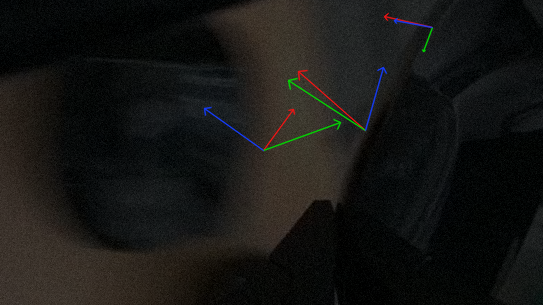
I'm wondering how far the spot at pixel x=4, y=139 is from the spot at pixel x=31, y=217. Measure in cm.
5.9 cm.
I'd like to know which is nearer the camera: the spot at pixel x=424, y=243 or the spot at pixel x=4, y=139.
The spot at pixel x=424, y=243.
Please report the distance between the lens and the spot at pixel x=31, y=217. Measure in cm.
32.2 cm.
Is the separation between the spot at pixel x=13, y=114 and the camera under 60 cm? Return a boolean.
True
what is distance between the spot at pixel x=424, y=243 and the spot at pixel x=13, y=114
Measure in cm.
26.7 cm.
